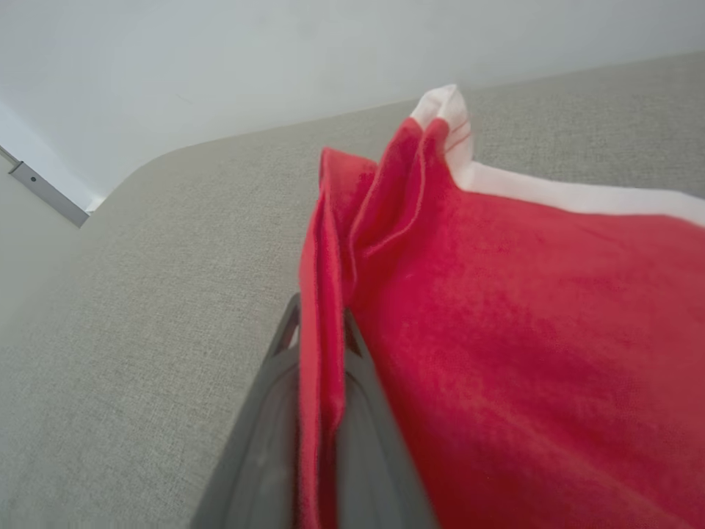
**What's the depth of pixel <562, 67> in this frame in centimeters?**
41.9 cm

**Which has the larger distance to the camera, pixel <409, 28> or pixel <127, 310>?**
pixel <409, 28>

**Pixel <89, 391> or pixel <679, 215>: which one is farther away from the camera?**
pixel <89, 391>

